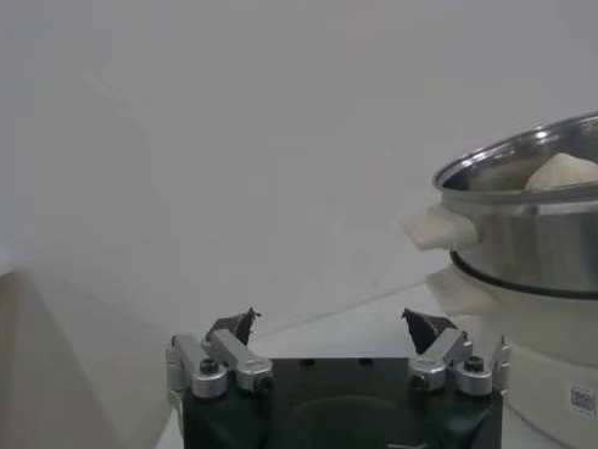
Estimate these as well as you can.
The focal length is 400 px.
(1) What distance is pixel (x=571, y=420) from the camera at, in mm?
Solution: 287
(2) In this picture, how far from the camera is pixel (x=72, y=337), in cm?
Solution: 67.7
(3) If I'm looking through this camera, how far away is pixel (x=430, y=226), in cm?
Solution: 32.7
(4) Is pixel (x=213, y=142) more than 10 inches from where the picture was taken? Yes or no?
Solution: yes
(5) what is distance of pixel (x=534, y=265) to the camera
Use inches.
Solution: 10.4
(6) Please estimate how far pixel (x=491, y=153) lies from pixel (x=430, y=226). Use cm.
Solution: 15.9
